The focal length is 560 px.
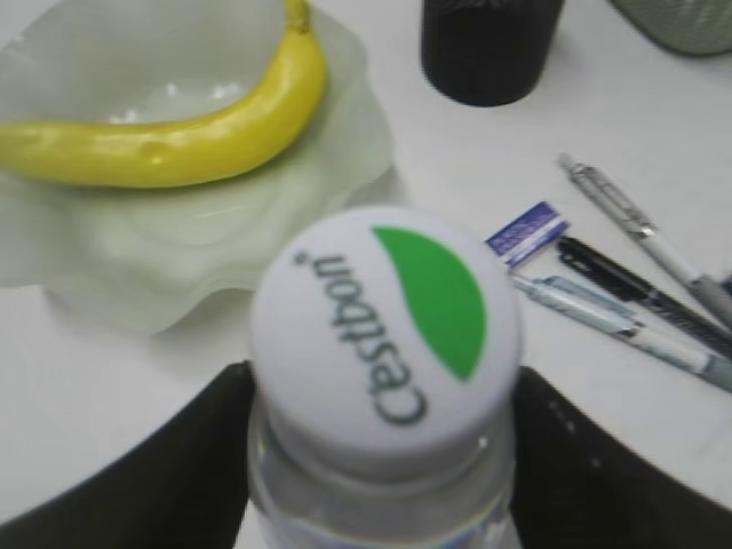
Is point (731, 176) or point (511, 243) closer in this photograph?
point (511, 243)

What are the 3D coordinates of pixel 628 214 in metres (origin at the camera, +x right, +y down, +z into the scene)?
(0.139, -0.021, 0.300)

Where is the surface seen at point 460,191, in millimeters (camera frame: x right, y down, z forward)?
(53, -36, 319)

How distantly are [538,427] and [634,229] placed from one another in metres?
0.236

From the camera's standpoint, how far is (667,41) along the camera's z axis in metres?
0.360

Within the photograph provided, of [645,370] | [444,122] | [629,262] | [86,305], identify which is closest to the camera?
[86,305]

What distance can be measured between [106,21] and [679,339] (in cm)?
35.2

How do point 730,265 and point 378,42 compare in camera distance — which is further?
point 378,42

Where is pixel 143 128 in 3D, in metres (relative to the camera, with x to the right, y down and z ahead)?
(-0.115, -0.065, 0.293)

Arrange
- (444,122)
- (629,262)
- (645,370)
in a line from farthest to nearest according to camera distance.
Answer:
1. (444,122)
2. (629,262)
3. (645,370)

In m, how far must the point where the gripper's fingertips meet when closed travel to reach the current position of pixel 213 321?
0.186

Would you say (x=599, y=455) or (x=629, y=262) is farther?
(x=629, y=262)

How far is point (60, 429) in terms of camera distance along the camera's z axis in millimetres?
265

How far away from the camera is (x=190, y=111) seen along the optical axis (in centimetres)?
34.6

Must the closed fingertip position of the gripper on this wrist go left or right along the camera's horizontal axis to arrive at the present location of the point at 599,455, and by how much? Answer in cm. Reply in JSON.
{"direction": "right", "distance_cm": 3.1}

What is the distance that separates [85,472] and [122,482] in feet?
0.708

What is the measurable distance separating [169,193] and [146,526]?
0.908ft

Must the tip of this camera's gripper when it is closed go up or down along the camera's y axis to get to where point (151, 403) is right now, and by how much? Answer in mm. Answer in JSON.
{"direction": "down", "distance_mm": 35}

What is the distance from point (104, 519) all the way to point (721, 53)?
1.386ft

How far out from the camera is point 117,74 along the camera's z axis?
336mm

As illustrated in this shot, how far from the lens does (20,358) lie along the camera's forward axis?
0.921ft

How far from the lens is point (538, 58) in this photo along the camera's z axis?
32.6 cm

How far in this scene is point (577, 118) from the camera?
13.40 inches

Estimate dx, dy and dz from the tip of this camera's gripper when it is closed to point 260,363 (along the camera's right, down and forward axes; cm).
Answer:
(-1.8, -2.0, -3.8)

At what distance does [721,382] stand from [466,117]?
0.637 feet

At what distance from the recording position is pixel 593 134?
1.099 feet

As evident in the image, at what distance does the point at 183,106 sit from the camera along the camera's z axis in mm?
347
